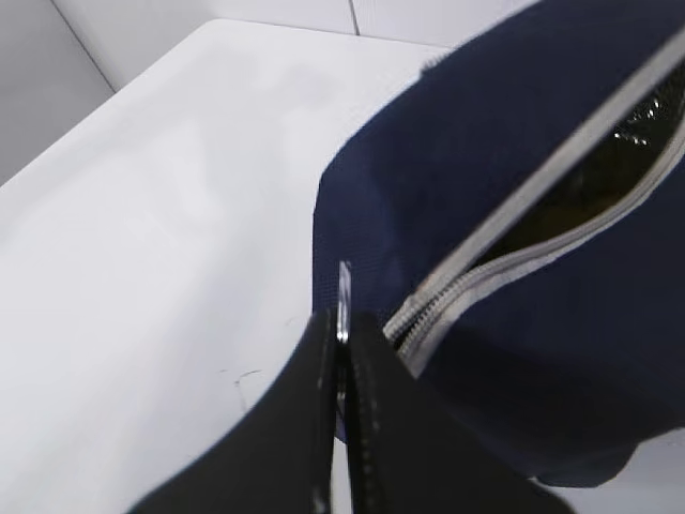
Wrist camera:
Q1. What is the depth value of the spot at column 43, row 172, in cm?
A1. about 62.9 cm

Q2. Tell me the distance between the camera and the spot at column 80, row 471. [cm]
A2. about 38.4 cm

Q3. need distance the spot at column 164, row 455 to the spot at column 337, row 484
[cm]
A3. about 13.0 cm

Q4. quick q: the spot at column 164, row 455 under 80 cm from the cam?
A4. yep

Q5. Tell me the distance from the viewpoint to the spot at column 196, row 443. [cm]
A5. about 37.2 cm

